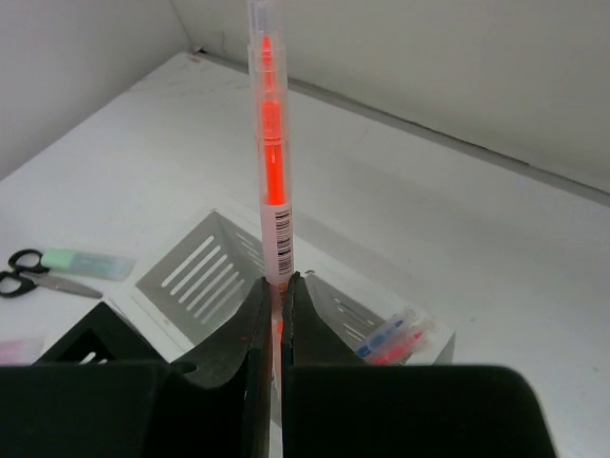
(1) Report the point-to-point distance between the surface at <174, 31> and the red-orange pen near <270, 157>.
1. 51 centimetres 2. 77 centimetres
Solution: 2
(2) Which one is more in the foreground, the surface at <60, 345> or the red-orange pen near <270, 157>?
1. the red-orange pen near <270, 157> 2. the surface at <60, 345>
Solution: 1
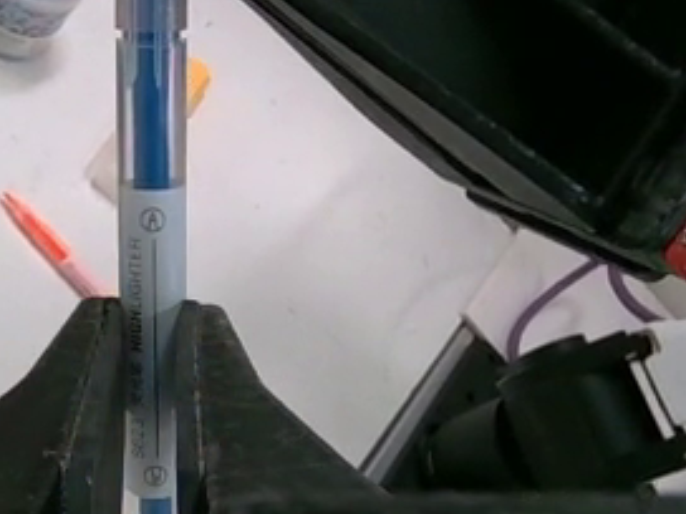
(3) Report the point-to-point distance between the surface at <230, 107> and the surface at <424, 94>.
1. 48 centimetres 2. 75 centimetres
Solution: 1
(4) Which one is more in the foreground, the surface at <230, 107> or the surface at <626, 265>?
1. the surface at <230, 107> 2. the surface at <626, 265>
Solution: 2
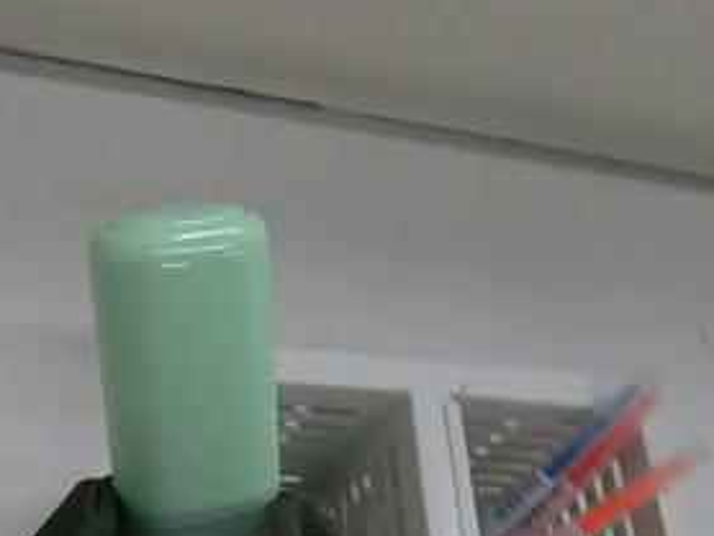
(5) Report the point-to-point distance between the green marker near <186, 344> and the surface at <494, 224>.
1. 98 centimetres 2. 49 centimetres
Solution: 2
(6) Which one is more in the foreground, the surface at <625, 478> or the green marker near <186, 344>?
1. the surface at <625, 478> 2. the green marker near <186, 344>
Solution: 2
